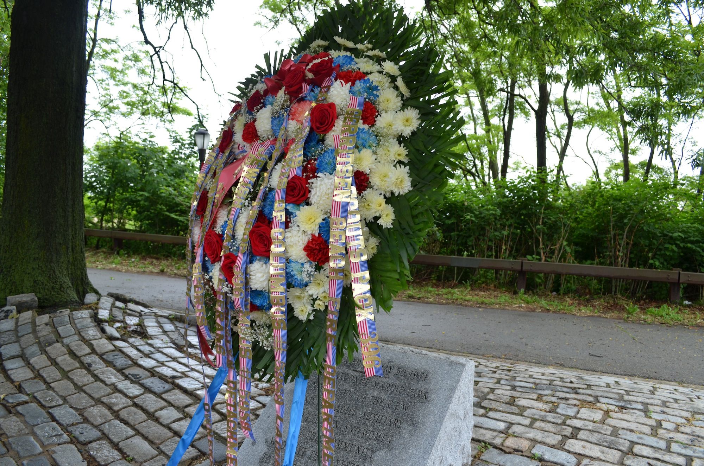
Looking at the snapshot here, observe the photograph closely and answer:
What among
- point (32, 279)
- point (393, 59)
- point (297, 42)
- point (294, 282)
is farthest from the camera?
point (32, 279)

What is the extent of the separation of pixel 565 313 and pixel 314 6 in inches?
227

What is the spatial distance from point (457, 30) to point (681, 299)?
551 centimetres

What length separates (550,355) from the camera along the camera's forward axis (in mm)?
5266

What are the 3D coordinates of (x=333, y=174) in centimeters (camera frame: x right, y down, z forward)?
(-8, -24, 197)

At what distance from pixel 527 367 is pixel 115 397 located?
3.70m

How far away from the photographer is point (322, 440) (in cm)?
199

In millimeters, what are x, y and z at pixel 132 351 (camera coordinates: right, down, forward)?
(-1980, 1070, 4305)

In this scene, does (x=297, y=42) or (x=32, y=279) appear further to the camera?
(x=32, y=279)

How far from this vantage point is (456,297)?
8.21 meters

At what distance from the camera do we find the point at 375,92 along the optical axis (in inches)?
82.8

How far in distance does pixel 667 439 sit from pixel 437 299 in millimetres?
5288

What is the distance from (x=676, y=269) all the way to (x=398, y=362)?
22.5 ft

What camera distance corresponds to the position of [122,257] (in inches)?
478

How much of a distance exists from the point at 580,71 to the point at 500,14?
4.18 feet

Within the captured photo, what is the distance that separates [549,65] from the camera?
6539 millimetres

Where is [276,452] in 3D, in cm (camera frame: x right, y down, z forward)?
(-31, 89, 193)

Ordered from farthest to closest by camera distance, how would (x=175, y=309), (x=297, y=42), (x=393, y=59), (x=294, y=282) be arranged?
(x=175, y=309), (x=297, y=42), (x=393, y=59), (x=294, y=282)

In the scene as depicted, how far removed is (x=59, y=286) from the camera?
16.5 feet

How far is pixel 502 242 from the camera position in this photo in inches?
357

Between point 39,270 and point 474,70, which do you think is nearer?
point 39,270

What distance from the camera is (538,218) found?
8773 millimetres
